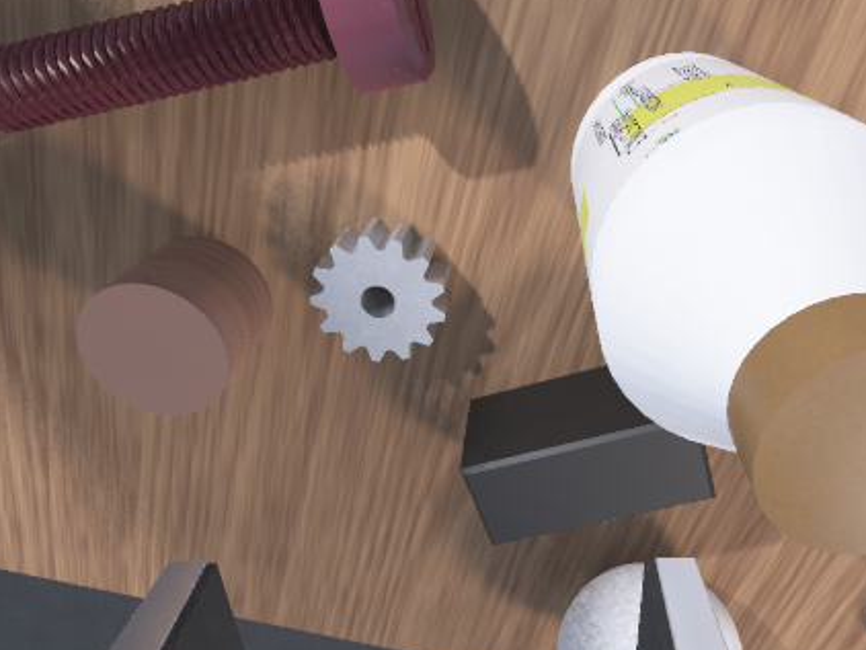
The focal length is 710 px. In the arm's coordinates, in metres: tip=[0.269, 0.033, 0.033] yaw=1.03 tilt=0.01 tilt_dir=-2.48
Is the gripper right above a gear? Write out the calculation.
Gear: at (374, 306)
Spot straight below the gripper: (478, 328)
Offset right in the image ≈ -0.030 m
Offset up in the image ≈ 0.013 m
Image right, in the arm's axes = (cos(yaw), sin(yaw)) = (cos(1.03), sin(1.03)) = (0.515, 0.857)
Image up, in the arm's axes = (-sin(yaw), cos(yaw)) = (-0.857, 0.515)
Move = offset right · image right + offset up · image up = -0.030 · (0.515, 0.857) + 0.013 · (-0.857, 0.515) = (-0.027, -0.019) m
Goal = tip + move = (0.269, 0.033) + (-0.027, -0.019) = (0.242, 0.014) m
Distance to move = √((-0.027)² + (-0.019)²) = 0.033 m
Lined up (within 0.02 m)? 0.033 ≥ 0.02, so no
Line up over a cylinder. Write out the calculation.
Cylinder: at (175, 325)
Spot straight below the gripper: (478, 328)
Offset right in the image ≈ -0.078 m
Offset up in the image ≈ 0.021 m
Image right, in the arm's axes = (cos(yaw), sin(yaw)) = (cos(1.03), sin(1.03)) = (0.515, 0.857)
Image up, in the arm's axes = (-sin(yaw), cos(yaw)) = (-0.857, 0.515)
Move = offset right · image right + offset up · image up = -0.078 · (0.515, 0.857) + 0.021 · (-0.857, 0.515) = (-0.058, -0.056) m
Goal = tip + move = (0.269, 0.033) + (-0.058, -0.056) = (0.211, -0.023) m
Distance to move = √((-0.058)² + (-0.056)²) = 0.081 m
Lined up before the move (within 0.02 m)? 0.081 ≥ 0.02, so no
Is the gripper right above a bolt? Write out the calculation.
Bolt: at (228, 35)
Spot straight below the gripper: (478, 328)
Offset right in the image ≈ -0.052 m
Offset up in the image ≈ 0.090 m
Image right, in the arm's axes = (cos(yaw), sin(yaw)) = (cos(1.03), sin(1.03)) = (0.515, 0.857)
Image up, in the arm's axes = (-sin(yaw), cos(yaw)) = (-0.857, 0.515)
Move = offset right · image right + offset up · image up = -0.052 · (0.515, 0.857) + 0.090 · (-0.857, 0.515) = (-0.104, 0.002) m
Goal = tip + move = (0.269, 0.033) + (-0.104, 0.002) = (0.165, 0.035) m
Distance to move = √((-0.104)² + 0.002²) = 0.104 m
Lined up (within 0.02 m)? 0.104 ≥ 0.02, so no
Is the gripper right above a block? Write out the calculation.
Block: at (573, 458)
Spot straight below the gripper: (478, 328)
Offset right in the image ≈ 0.030 m
Offset up in the image ≈ -0.021 m
Image right, in the arm's axes = (cos(yaw), sin(yaw)) = (cos(1.03), sin(1.03)) = (0.515, 0.857)
Image up, in the arm's axes = (-sin(yaw), cos(yaw)) = (-0.857, 0.515)
Move = offset right · image right + offset up · image up = 0.030 · (0.515, 0.857) + (-0.021) · (-0.857, 0.515) = (0.033, 0.015) m
Goal = tip + move = (0.269, 0.033) + (0.033, 0.015) = (0.302, 0.048) m
Distance to move = √(0.033² + 0.015²) = 0.036 m
Lined up (within 0.02 m)? 0.036 ≥ 0.02, so no
